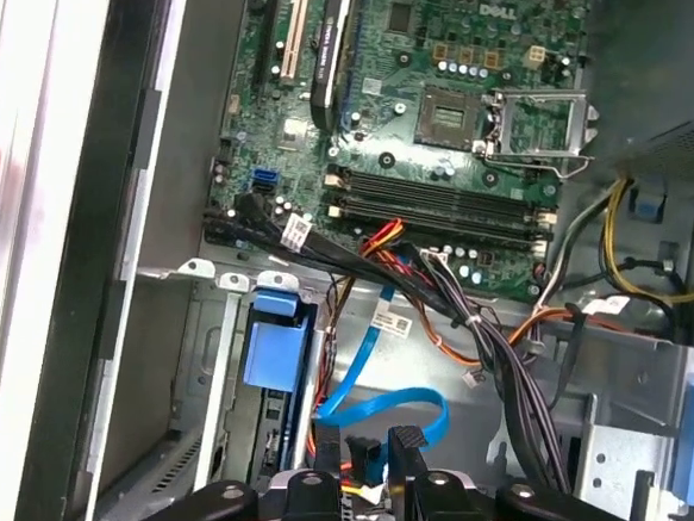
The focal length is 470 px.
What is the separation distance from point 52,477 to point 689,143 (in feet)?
1.105

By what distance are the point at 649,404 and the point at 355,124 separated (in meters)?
0.242

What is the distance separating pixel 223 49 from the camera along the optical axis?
310mm

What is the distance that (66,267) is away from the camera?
0.177 metres

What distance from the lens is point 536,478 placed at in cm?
22.3

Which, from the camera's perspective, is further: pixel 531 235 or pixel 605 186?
pixel 605 186

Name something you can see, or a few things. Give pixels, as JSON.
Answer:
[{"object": "flat blue disk wire", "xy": [399, 401]}]

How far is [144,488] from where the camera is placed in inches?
9.35

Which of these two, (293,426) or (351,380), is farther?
(351,380)

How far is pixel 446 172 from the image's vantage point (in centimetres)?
33.3

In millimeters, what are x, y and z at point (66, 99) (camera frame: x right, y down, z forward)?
(-216, -124, 356)

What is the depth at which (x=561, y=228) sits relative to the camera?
0.347 meters

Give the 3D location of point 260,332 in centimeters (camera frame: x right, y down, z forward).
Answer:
(-3.6, 3.0, 19.5)

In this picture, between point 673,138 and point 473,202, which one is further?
point 473,202

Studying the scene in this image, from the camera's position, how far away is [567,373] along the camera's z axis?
262 mm

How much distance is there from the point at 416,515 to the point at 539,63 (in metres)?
0.327

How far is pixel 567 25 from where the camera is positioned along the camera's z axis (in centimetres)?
34.5

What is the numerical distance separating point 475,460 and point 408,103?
0.266 m
